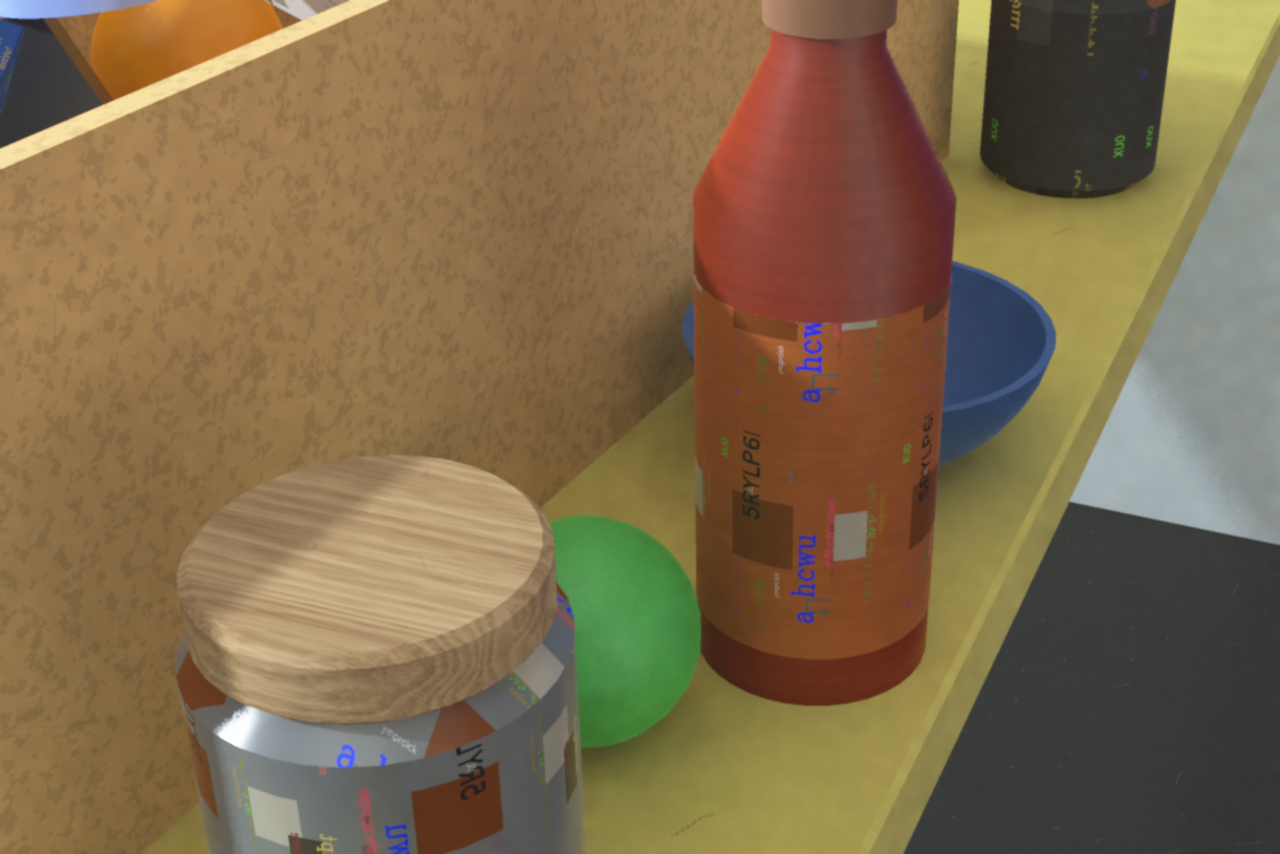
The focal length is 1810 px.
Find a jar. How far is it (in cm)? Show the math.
Location: (381, 666)
Edge pixels: (176, 654), (575, 654)
Size in pixels = 575 - 176 = 399 px
Real size ≈ 7.1 cm
Depth = focal length · real size / size in pixels = 1810 · 7.1 / 399 = 32.2 cm
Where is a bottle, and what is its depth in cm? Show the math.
Location: (820, 365)
Edge pixels: (694, 353), (946, 353)
Size in pixels = 946 - 694 = 252 px
Real size ≈ 6.0 cm
Depth = focal length · real size / size in pixels = 1810 · 6.0 / 252 = 43.1 cm
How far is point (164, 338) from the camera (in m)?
0.389
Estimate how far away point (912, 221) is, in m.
0.406
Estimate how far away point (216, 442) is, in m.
0.412
